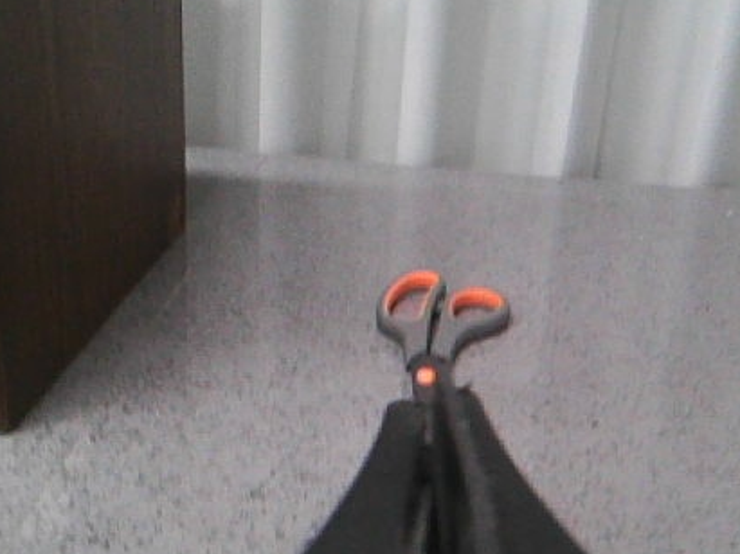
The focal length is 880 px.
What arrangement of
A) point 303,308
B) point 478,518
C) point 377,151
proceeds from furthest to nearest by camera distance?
point 377,151 → point 303,308 → point 478,518

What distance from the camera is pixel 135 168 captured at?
513 millimetres

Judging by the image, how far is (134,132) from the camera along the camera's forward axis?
503 millimetres

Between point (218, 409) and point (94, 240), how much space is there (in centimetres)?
11.3

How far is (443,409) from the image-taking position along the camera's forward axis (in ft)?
0.35

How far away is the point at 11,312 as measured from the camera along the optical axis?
1.268ft

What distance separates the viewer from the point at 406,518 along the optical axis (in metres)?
0.08

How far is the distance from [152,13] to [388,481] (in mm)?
468

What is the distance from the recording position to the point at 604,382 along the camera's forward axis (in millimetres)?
470

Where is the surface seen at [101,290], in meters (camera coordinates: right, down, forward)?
(-0.142, 0.007, 0.485)

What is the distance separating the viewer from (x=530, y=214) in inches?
28.00

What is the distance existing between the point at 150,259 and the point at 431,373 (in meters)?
0.21

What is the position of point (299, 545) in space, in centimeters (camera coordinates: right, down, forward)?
(-2.6, 10.1, 34.6)

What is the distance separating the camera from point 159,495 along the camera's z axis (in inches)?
14.51

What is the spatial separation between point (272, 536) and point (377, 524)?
279mm

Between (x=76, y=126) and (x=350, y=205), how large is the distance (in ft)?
0.98

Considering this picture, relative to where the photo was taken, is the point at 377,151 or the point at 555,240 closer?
the point at 555,240

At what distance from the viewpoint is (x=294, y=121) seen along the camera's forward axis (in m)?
0.81

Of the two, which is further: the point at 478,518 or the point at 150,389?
the point at 150,389

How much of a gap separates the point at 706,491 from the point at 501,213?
357mm

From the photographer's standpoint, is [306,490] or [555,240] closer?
[306,490]

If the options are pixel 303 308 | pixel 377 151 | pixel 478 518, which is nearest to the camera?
pixel 478 518

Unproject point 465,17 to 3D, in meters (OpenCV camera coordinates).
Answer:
(0.082, -0.224, 0.748)
